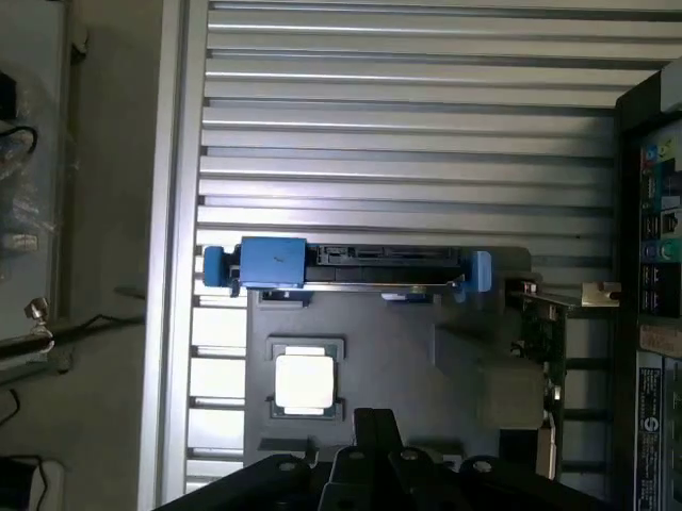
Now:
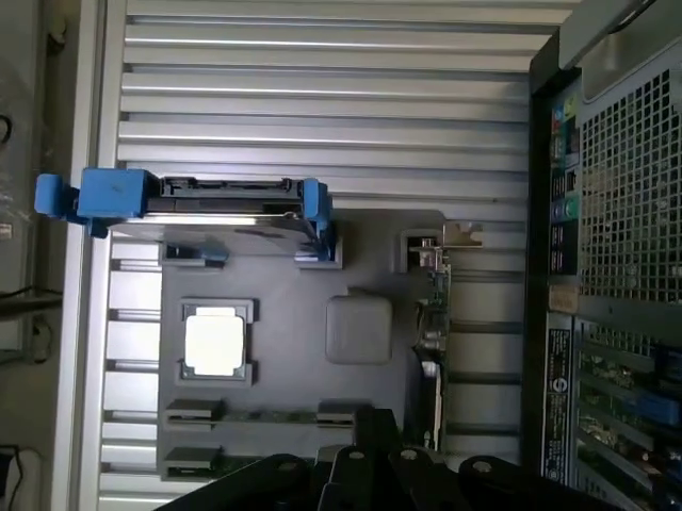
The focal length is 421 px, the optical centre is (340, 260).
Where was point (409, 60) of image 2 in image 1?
[492, 95]
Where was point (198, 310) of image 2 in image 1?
[288, 349]
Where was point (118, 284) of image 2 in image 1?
[199, 321]
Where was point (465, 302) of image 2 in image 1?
hidden
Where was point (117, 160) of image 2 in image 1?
[198, 194]
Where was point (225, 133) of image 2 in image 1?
[307, 168]
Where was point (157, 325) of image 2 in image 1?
[241, 362]
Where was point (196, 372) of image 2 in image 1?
[286, 411]
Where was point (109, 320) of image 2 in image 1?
[191, 357]
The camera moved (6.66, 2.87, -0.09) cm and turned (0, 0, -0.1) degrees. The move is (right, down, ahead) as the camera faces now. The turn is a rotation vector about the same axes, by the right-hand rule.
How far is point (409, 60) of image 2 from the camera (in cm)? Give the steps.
Match in image 1: (492, 95)
Lens distortion: small
With the camera's turn undone = (492, 95) rotated by (0, 0, 0.1) degrees = (492, 95)
Shift in x = 492 - 409 = 83 px
Pixels from centre = 492 - 340 = 152 px
Depth = (focal length * move right - pixels from centre * move ahead) / shift = (421 * 6.66 - 152 * (-0.09)) / 83 = (2803.86 - (-13.68)) / 83 = 2817.54 / 83 = 33.9 cm
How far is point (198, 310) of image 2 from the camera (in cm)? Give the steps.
Match in image 1: (288, 349)
Lens distortion: small
With the camera's turn undone = (288, 349) rotated by (0, 0, 0.1) degrees = (288, 349)
Shift in x = 288 - 198 = 90 px
Pixels from centre = 288 - 340 = -52 px
Depth = (focal length * move right - pixels from centre * move ahead) / shift = (421 * 6.66 - (-52) * (-0.09)) / 90 = (2803.86 - 4.68) / 90 = 2799.18 / 90 = 31.1 cm
